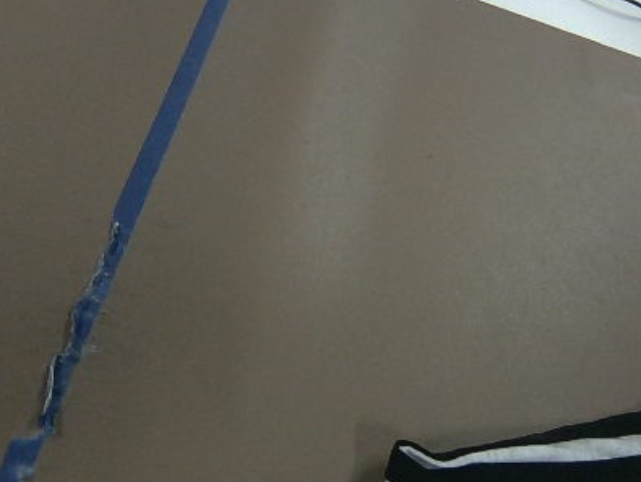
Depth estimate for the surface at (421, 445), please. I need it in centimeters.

about 29.7 cm

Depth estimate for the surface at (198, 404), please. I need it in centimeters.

about 28.6 cm

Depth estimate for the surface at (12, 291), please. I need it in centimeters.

about 29.2 cm

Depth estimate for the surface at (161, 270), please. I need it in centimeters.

about 30.7 cm

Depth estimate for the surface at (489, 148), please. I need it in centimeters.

about 37.1 cm

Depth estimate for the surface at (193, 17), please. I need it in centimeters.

about 37.0 cm

